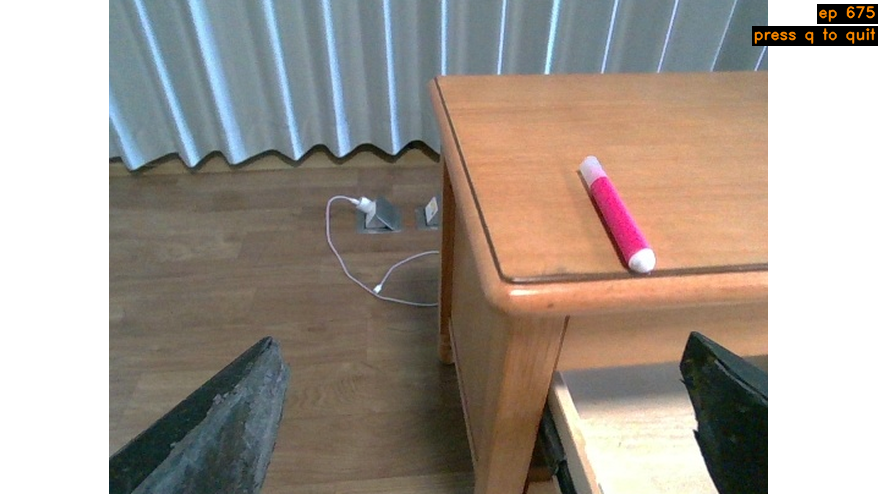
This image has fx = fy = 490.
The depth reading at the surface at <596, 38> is 54 inches.
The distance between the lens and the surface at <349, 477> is 28 inches.
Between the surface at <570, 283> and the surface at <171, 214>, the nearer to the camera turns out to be the surface at <570, 283>.
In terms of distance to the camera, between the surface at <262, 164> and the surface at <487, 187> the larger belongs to the surface at <262, 164>.
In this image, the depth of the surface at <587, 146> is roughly 18 inches.
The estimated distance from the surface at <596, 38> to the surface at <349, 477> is 50 inches.
